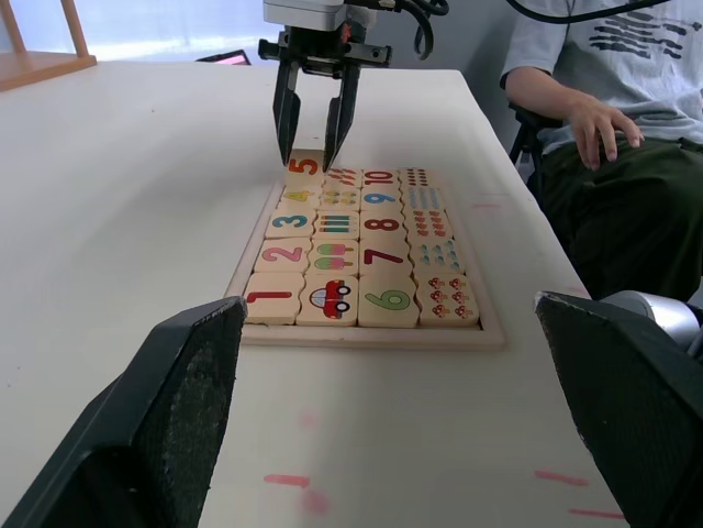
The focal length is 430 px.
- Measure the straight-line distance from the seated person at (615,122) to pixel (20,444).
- 90.9 cm
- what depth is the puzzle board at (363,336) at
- 19.3 cm
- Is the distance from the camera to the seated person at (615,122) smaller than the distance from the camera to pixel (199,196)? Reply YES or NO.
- NO
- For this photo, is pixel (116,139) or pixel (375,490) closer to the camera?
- Pixel (375,490)
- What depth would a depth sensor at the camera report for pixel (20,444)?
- 15.0 cm
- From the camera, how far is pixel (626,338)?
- 7.1 cm
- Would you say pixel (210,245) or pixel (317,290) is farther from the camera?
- Pixel (210,245)
